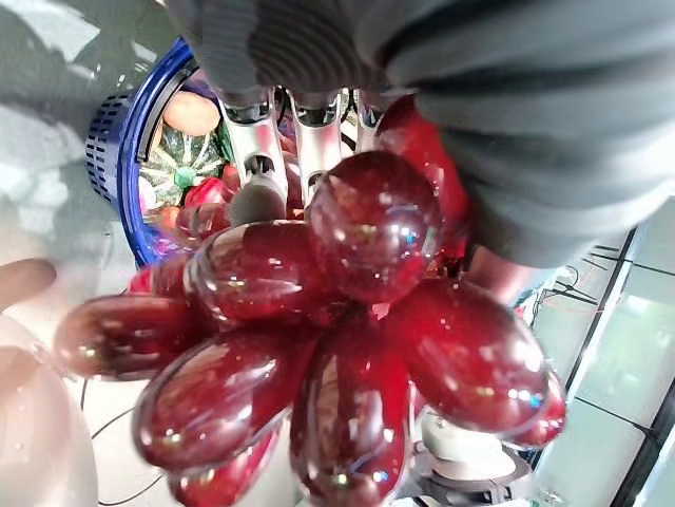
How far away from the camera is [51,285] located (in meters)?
0.69

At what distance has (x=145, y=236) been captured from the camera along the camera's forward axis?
1.427 feet

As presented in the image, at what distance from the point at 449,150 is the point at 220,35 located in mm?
51

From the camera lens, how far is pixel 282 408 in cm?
7.5

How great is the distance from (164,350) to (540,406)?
0.08 metres

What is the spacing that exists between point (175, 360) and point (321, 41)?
7.1 cm

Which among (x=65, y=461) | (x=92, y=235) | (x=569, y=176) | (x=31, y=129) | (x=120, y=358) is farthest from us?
(x=92, y=235)

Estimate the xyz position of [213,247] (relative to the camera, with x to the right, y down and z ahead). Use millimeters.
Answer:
(-30, -6, 76)

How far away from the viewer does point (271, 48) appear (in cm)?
6.8

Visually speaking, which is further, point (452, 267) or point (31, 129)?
point (31, 129)

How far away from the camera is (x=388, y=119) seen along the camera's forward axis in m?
0.08

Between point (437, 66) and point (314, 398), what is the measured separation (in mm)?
65

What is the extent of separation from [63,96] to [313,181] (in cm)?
72.8

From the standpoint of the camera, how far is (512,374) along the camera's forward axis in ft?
0.20

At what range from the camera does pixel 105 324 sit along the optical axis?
2.97 inches

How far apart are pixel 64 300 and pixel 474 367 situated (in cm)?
90.9

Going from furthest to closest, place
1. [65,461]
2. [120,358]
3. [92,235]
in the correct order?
1. [92,235]
2. [65,461]
3. [120,358]

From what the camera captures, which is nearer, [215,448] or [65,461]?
[215,448]

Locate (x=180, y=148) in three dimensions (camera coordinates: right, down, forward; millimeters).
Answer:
(-290, -224, 586)

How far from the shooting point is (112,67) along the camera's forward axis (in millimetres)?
627

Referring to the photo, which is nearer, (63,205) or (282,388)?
(282,388)

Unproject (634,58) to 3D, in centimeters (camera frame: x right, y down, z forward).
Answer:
(3.4, -2.5, 3.8)

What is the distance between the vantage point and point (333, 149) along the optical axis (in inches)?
5.21
